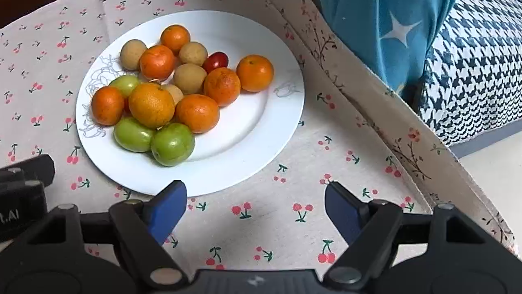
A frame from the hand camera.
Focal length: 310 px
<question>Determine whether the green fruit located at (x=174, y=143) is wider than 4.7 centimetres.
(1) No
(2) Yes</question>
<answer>(1)</answer>
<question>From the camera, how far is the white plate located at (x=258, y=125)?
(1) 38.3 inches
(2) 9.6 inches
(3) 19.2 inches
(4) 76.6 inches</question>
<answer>(2)</answer>
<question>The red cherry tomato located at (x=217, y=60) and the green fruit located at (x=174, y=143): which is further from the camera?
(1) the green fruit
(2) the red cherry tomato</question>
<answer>(2)</answer>
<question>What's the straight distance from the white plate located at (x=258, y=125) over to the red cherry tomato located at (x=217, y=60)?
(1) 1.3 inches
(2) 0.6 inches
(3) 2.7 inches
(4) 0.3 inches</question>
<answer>(3)</answer>
